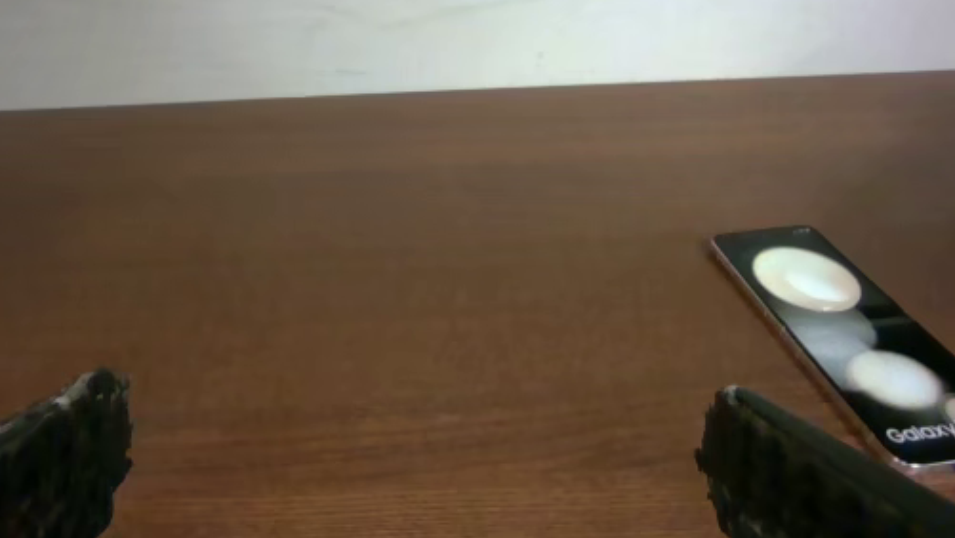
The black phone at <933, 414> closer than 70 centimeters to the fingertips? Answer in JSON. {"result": true}
